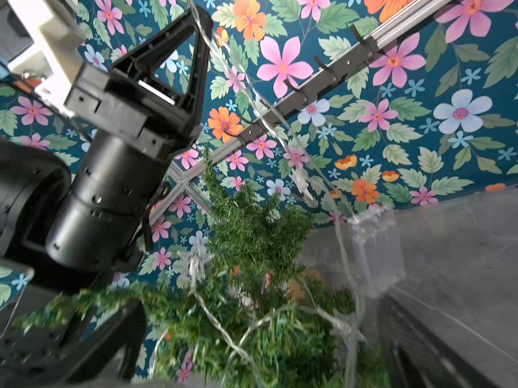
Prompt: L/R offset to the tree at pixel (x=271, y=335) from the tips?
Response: 0.5 in to the right.

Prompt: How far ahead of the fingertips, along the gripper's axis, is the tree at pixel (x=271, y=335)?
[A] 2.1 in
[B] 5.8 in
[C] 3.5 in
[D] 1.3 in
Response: [A] 2.1 in

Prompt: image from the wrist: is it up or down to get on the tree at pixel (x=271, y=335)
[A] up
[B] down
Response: [B] down

